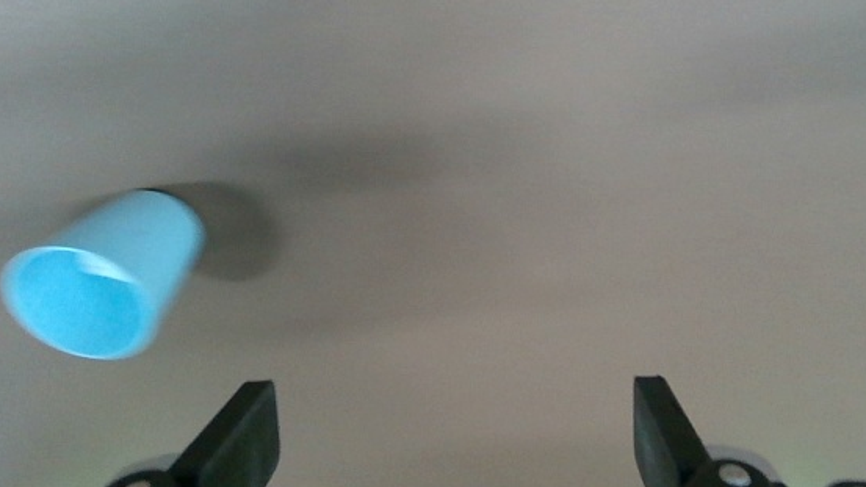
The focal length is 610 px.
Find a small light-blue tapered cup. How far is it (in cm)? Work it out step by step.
Position in the image: (93, 292)
Edges: (78, 219), (149, 342)
Apparent span = √((149 − 78)² + (342 − 219)²) = 142 px
Real span ≈ 7.9 cm
Distance = focal length × real span ÷ apparent span = 610 × 7.9 ÷ 142 = 33.9 cm
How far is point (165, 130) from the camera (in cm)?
36.5
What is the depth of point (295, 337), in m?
0.44
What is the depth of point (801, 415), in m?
0.46
